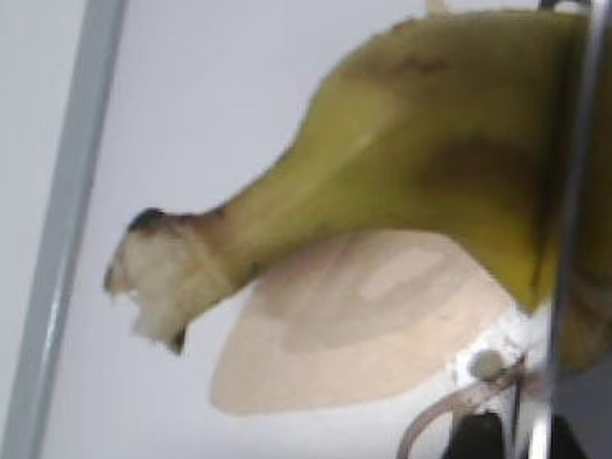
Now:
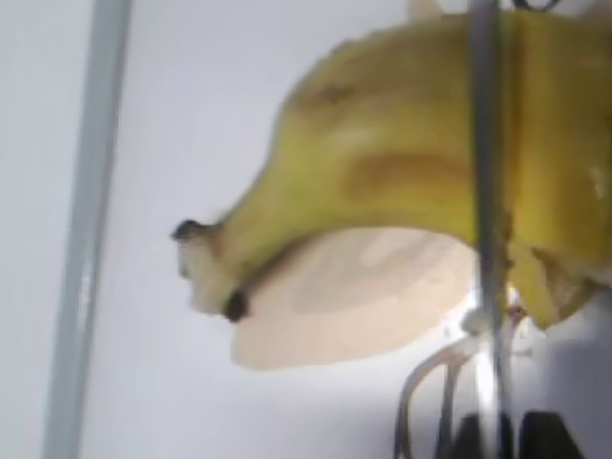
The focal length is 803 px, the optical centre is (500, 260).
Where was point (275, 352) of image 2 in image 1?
[259, 394]
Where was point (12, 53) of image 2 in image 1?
out of view
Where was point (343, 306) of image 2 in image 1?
[338, 344]
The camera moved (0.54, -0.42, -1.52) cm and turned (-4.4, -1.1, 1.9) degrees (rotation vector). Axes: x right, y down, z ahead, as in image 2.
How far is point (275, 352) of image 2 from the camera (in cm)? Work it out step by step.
Same point in image 1: (259, 394)
Lens distortion: small
Without the rotation = (259, 394) rotated by (4.4, 1.1, -1.9) degrees = (282, 338)
Shift in y = 338 - 352 = -14 px
Pixels from centre = 338 - 260 = 78 px
Depth = (focal length · move down - pixels from centre · move ahead) / shift = (803 · (-0.42) - 78 · (-1.52)) / (-14) = (-337.26 - (-118.56)) / (-14) = -218.7 / (-14) = 15.6 cm
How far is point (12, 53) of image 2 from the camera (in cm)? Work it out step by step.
Same point in image 1: out of view, so can't triangulate
Depth ≈ 15.8 cm
